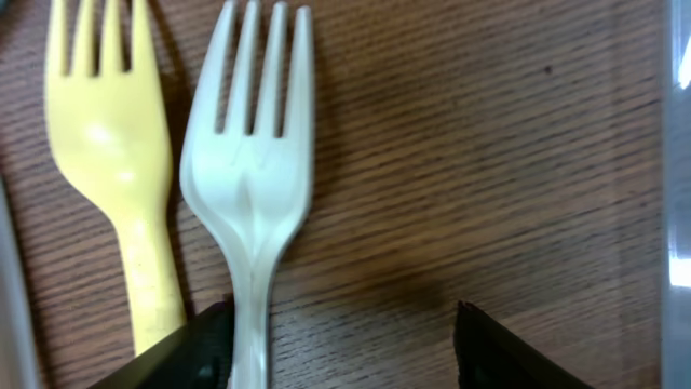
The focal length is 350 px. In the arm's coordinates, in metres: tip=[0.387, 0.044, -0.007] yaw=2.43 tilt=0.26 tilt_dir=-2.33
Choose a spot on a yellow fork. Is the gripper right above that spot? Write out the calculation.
Yellow fork: pixel (109, 141)
Spot straight below the gripper: (343, 311)
Error right in the image ≈ -0.052 m
Error up in the image ≈ 0.048 m
Image right, in the arm's axes = (cos(yaw), sin(yaw)) = (cos(2.43), sin(2.43)) = (-0.757, 0.653)
Image up, in the arm's axes = (-sin(yaw), cos(yaw)) = (-0.653, -0.757)
Move = error right * image right + error up * image up = -0.052 * (-0.757, 0.653) + 0.048 * (-0.653, -0.757) = (0.008, -0.070) m
Target = tip + move = (0.387, 0.044) + (0.008, -0.070) = (0.395, -0.026) m
Length of the move = sqrt(0.008^2 + (-0.070)^2) = 0.070 m
Lined up (within 0.02 m)? 0.070 >= 0.02, so no
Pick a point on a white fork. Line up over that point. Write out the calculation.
White fork: pixel (245, 172)
Spot straight below the gripper: (343, 311)
Error right in the image ≈ -0.024 m
Error up in the image ≈ 0.040 m
Image right, in the arm's axes = (cos(yaw), sin(yaw)) = (cos(2.43), sin(2.43)) = (-0.757, 0.653)
Image up, in the arm's axes = (-sin(yaw), cos(yaw)) = (-0.653, -0.757)
Move = error right * image right + error up * image up = -0.024 * (-0.757, 0.653) + 0.040 * (-0.653, -0.757) = (-0.008, -0.046) m
Target = tip + move = (0.387, 0.044) + (-0.008, -0.046) = (0.379, -0.002) m
Length of the move = sqrt((-0.008)^2 + (-0.046)^2) = 0.047 m
Lined up before the move (within 0.02 m)? 0.047 >= 0.02, so no
